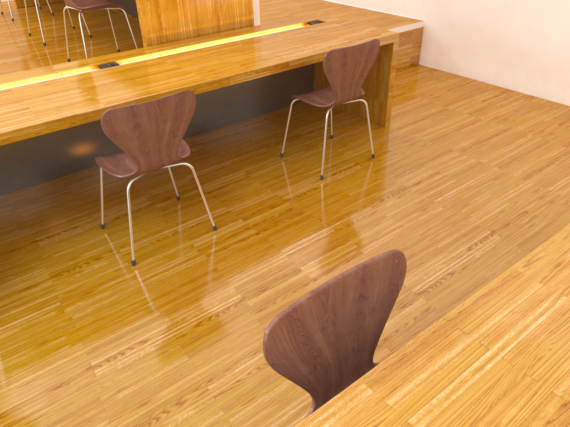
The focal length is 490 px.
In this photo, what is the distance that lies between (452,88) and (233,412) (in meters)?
3.23

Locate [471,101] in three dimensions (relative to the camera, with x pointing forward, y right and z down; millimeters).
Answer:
(3665, 1382, -831)

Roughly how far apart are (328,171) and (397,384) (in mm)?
2001

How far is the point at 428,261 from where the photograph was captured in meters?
2.12

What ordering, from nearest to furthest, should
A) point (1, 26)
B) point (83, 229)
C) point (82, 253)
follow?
point (82, 253) → point (83, 229) → point (1, 26)

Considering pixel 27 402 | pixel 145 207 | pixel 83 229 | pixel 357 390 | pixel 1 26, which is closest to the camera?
pixel 357 390

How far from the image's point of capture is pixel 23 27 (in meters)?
4.34

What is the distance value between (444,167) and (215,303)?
1.60 metres

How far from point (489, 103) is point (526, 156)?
865mm

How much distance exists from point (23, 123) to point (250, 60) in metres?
1.15

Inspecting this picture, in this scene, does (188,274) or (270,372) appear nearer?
(270,372)

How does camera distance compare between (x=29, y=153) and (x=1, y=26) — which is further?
(x=1, y=26)

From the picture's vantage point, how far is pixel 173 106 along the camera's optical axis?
1926mm

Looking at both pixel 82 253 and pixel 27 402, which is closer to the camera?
pixel 27 402

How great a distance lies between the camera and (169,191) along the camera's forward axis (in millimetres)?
2651

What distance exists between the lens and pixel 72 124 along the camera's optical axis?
6.57 feet

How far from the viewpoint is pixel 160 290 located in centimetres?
200

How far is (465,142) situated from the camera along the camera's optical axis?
308 cm

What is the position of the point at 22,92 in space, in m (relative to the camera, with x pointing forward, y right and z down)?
(2.22, -1.18, -0.54)

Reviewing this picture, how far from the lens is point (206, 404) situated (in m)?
1.55

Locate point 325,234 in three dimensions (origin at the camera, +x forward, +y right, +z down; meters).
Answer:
(2.30, 0.19, 0.10)

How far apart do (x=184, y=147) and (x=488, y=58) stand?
2.85 m

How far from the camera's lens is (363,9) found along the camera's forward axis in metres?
4.70
